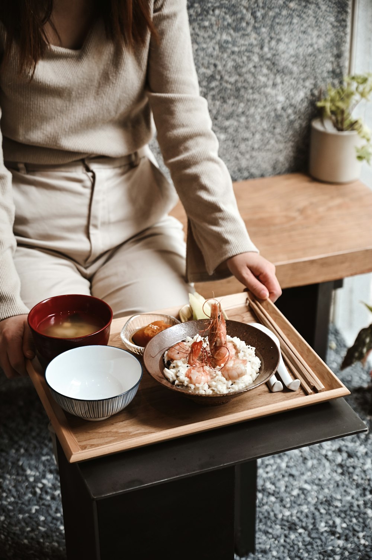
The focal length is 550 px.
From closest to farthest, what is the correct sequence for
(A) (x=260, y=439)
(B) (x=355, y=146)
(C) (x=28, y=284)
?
(A) (x=260, y=439)
(C) (x=28, y=284)
(B) (x=355, y=146)

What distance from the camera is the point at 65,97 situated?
1.27m

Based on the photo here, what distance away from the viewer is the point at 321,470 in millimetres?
1613

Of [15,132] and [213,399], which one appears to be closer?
[213,399]

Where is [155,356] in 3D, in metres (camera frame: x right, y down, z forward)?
(-0.05, 0.12, 0.90)

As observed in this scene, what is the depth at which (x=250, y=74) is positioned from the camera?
1.90m

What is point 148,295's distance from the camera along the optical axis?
4.20ft

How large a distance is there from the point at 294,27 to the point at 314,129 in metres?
0.34

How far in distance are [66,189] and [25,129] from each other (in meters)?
0.17

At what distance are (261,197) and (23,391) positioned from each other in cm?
107

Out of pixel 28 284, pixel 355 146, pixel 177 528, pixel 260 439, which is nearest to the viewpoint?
pixel 260 439

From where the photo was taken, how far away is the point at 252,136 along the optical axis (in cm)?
201

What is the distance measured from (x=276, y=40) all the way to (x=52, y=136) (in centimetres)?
97

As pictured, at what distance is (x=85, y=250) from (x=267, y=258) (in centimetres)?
55

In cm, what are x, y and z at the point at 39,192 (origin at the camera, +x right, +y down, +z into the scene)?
(-35, -21, 133)

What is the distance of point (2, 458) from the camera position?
165 cm

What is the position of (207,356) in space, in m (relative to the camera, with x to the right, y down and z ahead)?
(0.03, 0.12, 0.87)

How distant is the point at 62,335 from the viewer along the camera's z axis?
37.4 inches

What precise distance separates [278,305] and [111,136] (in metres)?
0.88

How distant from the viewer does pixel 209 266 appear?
1272 mm

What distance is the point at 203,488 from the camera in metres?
0.99

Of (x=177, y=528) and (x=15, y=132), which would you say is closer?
(x=177, y=528)
